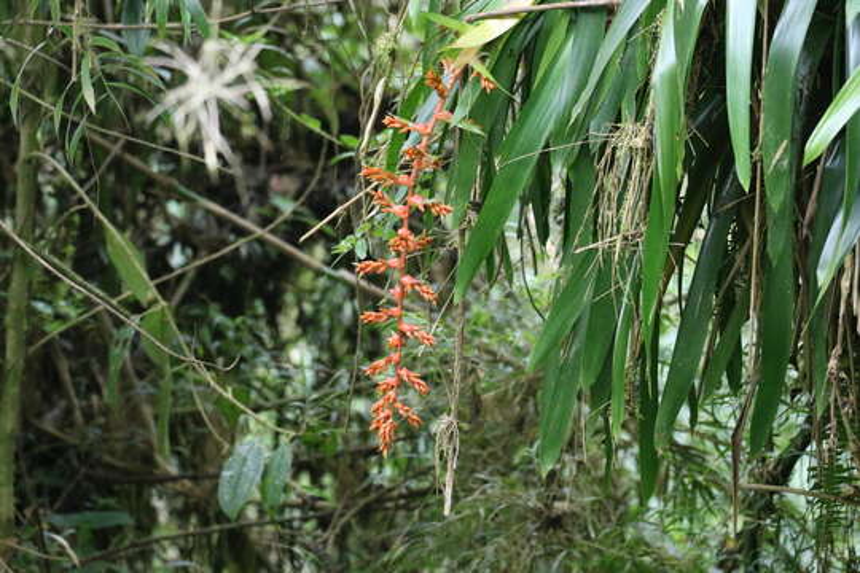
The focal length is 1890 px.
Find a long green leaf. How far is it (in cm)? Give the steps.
Location: (531, 140)
Edges: (457, 296), (594, 13)
Span in the image = √((594 - 457)² + (296 - 13)²) = 314 px
Physical span ≈ 45.5 cm
Distance from the camera = focal length × physical span / span in the image = 1890 × 45.5 / 314 = 273.9 cm
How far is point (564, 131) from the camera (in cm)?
275.4
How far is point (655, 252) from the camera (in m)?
2.593
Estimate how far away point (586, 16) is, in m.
2.746
